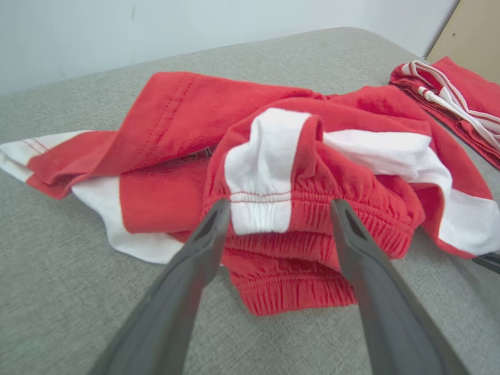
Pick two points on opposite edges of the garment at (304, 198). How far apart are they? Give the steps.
Physical size ≈ 26.5 cm
Edges: (22, 180), (499, 212)
Apparent size = sqrt((499 - 22)^2 + (212 - 180)^2) = 478 px
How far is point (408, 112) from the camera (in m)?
0.148
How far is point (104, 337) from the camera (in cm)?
11.2
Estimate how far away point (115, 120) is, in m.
0.202
